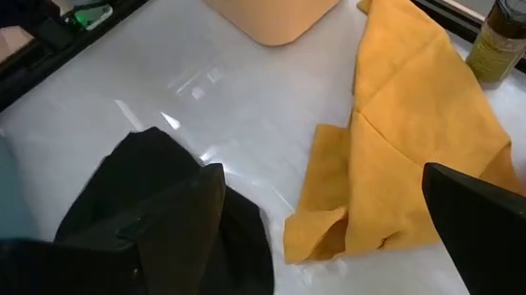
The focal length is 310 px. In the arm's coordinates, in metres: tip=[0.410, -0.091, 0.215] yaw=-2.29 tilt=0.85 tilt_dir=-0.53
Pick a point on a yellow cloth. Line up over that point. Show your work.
Yellow cloth: at (418, 131)
Spot straight below the gripper: (353, 238)
Gap right in the image ≈ 0.067 m
Gap up in the image ≈ 0.092 m
Image right, in the arm's axes = (cos(yaw), sin(yaw)) = (cos(-2.29), sin(-2.29)) = (-0.659, -0.752)
Image up, in the arm's axes = (-sin(yaw), cos(yaw)) = (0.752, -0.659)
Move = gap right × image right + gap up × image up = 0.067 × (-0.659, -0.752) + 0.092 × (0.752, -0.659) = (0.025, -0.111) m
Target = tip + move = (0.410, -0.091) + (0.025, -0.111) = (0.435, -0.202) m
Distance to move = √(0.025² + (-0.111)²) = 0.114 m
Lined up to begin with (within 0.02 m)? 0.114 ≥ 0.02, so no
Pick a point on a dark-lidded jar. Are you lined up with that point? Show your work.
Dark-lidded jar: at (512, 30)
Spot straight below the gripper: (353, 238)
Gap right in the image ≈ 0.148 m
Gap up in the image ≈ 0.155 m
Image right, in the arm's axes = (cos(yaw), sin(yaw)) = (cos(-2.29), sin(-2.29)) = (-0.659, -0.752)
Image up, in the arm's axes = (-sin(yaw), cos(yaw)) = (0.752, -0.659)
Move = gap right × image right + gap up × image up = 0.148 × (-0.659, -0.752) + 0.155 × (0.752, -0.659) = (0.019, -0.213) m
Target = tip + move = (0.410, -0.091) + (0.019, -0.213) = (0.429, -0.304) m
Distance to move = √(0.019² + (-0.213)²) = 0.214 m
Lined up (within 0.02 m)? 0.214 ≥ 0.02, so no
